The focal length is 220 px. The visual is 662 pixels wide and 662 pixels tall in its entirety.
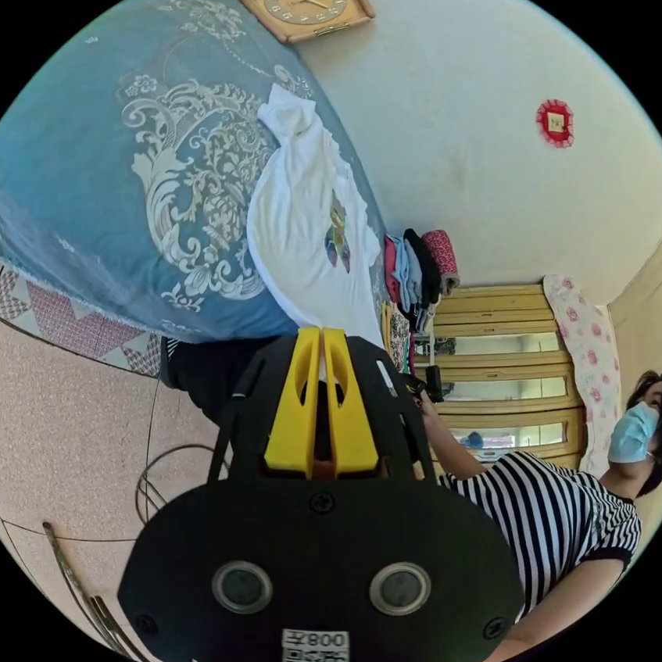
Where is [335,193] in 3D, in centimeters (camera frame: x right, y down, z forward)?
(1.6, -39.9, 56.7)

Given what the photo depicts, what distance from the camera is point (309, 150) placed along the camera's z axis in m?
0.432

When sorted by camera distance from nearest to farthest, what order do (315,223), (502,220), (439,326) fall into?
(315,223) → (502,220) → (439,326)

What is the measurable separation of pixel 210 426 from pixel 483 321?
2009 millimetres

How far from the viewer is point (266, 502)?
0.044 metres

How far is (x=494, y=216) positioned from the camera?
1049 mm

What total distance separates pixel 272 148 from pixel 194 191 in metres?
0.230

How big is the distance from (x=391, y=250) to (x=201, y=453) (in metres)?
1.265

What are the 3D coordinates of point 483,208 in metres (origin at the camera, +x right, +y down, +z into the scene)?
(0.919, -0.739, 1.016)

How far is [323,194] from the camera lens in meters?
0.492

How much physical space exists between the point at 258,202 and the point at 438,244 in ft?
3.601

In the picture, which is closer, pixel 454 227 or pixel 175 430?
pixel 175 430

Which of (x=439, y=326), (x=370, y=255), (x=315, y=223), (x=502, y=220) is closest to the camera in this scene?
(x=315, y=223)

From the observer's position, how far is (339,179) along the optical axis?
593 mm

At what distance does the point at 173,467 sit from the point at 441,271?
140.6cm

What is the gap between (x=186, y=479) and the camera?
0.539m

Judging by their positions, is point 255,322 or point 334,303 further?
point 334,303

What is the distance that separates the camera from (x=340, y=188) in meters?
0.600

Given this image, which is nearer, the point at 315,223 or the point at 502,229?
the point at 315,223

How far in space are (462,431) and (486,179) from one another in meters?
1.710

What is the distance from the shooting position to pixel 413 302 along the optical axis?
4.056 feet

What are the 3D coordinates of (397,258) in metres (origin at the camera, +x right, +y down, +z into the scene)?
(0.346, -0.378, 1.081)

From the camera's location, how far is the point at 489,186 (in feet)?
2.852
